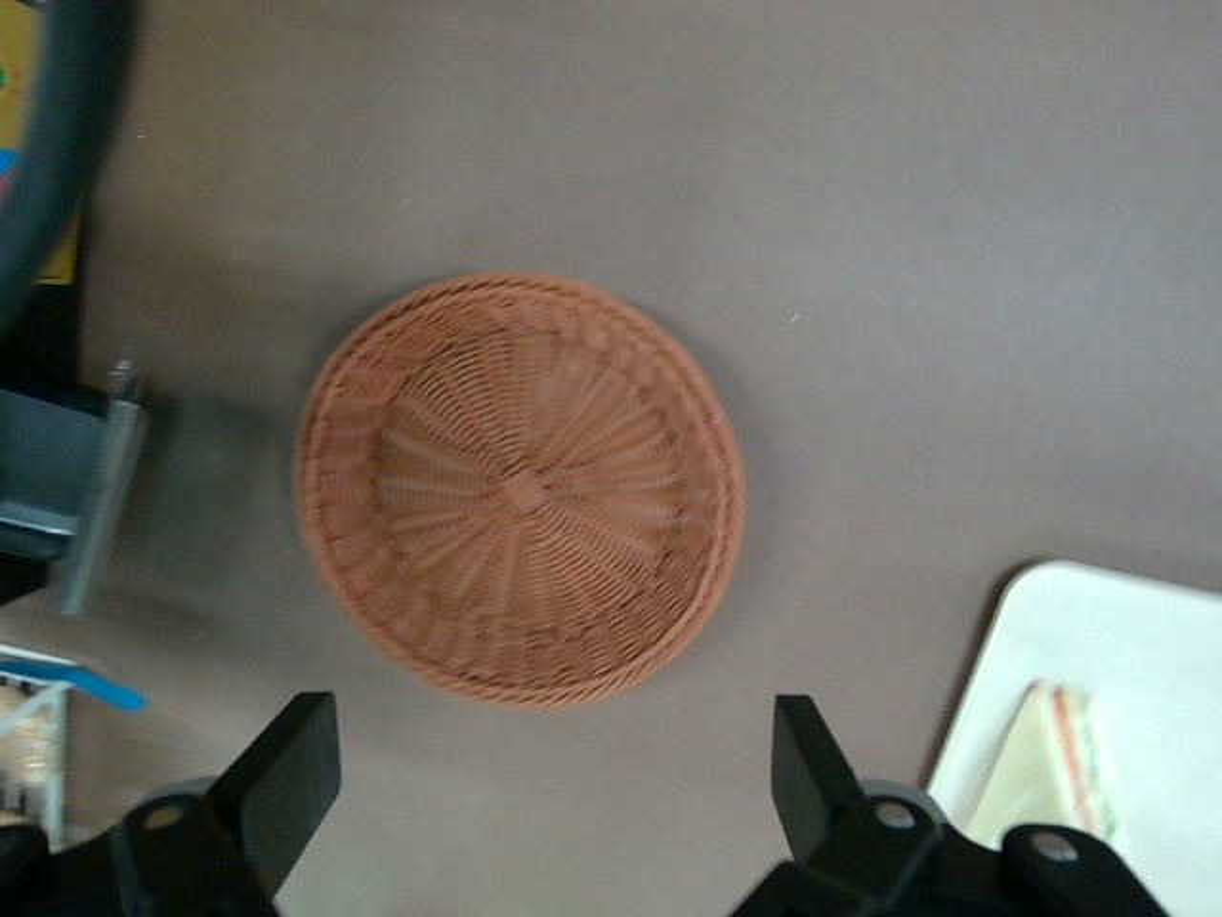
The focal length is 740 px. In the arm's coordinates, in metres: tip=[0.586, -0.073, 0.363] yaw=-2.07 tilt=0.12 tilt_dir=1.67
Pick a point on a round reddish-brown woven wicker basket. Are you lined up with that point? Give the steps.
Round reddish-brown woven wicker basket: at (520, 469)
Going straight down, the gripper lands at: (644, 429)
Error right in the image ≈ -0.085 m
Error up in the image ≈ -0.028 m
Image right, in the arm's axes = (cos(yaw), sin(yaw)) = (cos(-2.07), sin(-2.07)) = (-0.479, -0.878)
Image up, in the arm's axes = (-sin(yaw), cos(yaw)) = (0.878, -0.479)
Move = error right × image right + error up × image up = -0.085 × (-0.479, -0.878) + (-0.028) × (0.878, -0.479) = (0.016, 0.088) m
Goal = tip + move = (0.586, -0.073) + (0.016, 0.088) = (0.602, 0.015) m
Length of the move = √(0.016² + 0.088²) = 0.089 m
Lined up (within 0.02 m)? 0.089 ≥ 0.02, so no
